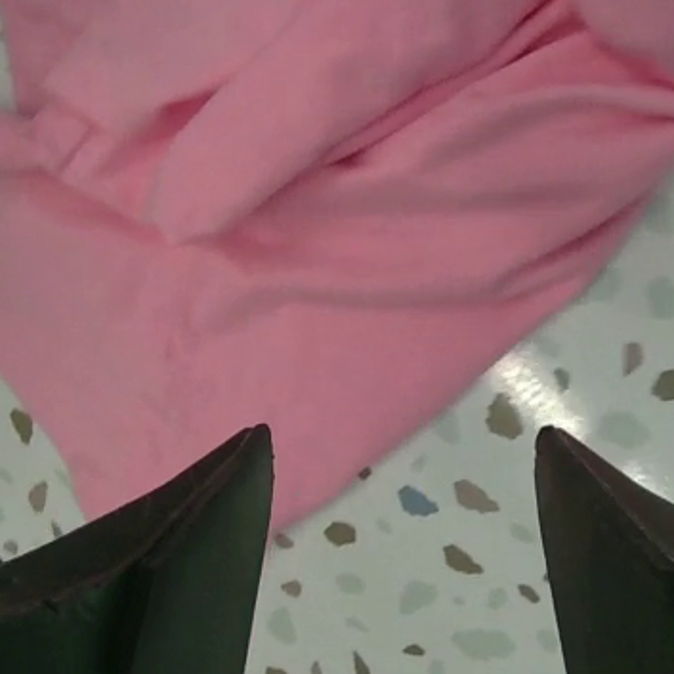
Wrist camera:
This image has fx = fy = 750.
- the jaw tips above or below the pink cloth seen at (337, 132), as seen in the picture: below
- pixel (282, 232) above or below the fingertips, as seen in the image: above
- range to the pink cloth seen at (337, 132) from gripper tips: 15 centimeters
